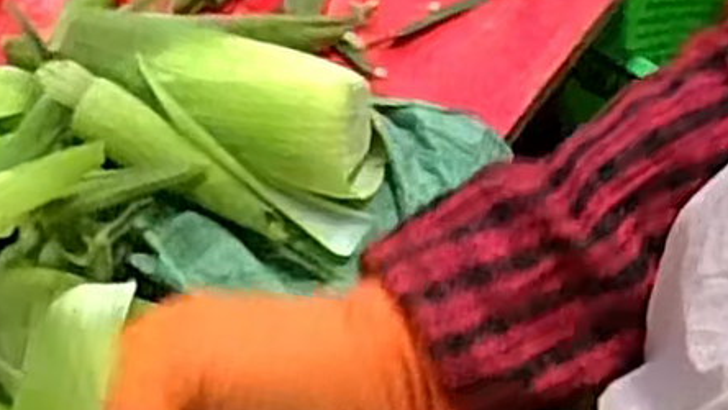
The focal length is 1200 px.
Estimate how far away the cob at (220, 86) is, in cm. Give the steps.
Opposite edges: (62, 42), (372, 146)
Physical size ≈ 18.4 cm
Size in pixels = sqrt((372 - 62)^2 + (146 - 42)^2) = 327 px
Distance from the camera = focal length * physical size / size in pixels = 1200 * 18.4 / 327 = 67.5 cm
